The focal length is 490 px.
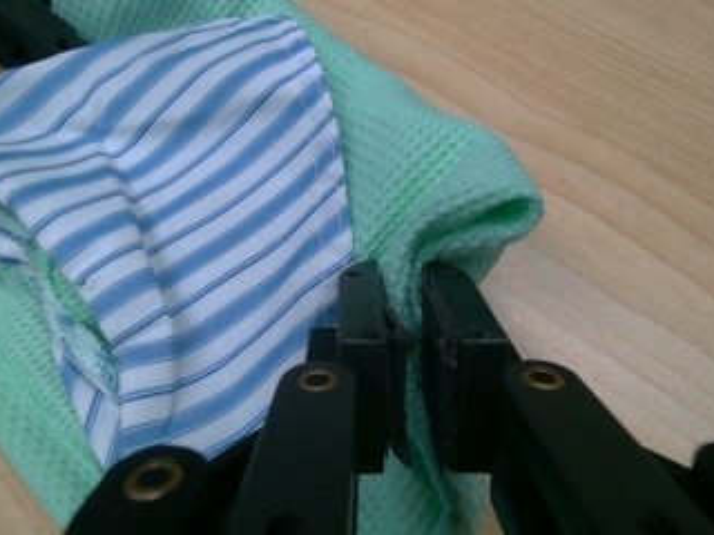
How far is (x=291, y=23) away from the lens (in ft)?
0.45

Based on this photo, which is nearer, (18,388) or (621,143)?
(18,388)

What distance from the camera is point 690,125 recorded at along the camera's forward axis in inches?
5.79

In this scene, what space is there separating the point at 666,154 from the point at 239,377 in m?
0.14

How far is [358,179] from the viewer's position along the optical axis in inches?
4.48

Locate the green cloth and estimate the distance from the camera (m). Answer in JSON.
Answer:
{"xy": [445, 186], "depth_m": 0.094}

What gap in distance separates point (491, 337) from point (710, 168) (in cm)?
11.6

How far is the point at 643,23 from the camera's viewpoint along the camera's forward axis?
0.541 feet

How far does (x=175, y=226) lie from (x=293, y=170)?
31mm

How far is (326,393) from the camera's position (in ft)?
0.21

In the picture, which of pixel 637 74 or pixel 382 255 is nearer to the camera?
pixel 382 255

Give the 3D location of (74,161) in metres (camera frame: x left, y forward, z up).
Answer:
(0.061, 0.104, 0.023)

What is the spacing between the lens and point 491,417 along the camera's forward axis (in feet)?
0.24

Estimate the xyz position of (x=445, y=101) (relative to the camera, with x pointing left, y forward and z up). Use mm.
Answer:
(-28, 154, 53)

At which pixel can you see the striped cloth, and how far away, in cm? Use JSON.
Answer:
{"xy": [188, 201], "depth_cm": 11.5}

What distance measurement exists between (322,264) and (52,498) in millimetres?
69

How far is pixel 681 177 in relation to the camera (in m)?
0.14

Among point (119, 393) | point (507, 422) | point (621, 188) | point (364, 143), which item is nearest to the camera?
point (507, 422)

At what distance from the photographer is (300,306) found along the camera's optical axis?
0.10 m
